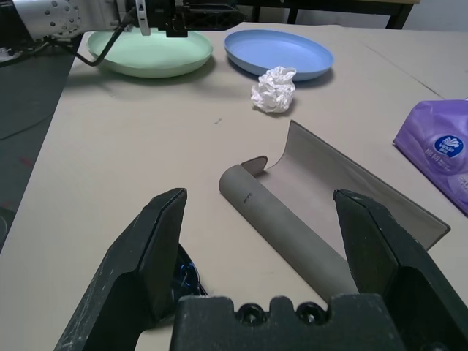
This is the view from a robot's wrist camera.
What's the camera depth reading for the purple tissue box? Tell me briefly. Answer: 12.0 inches.
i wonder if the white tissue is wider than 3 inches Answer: No.
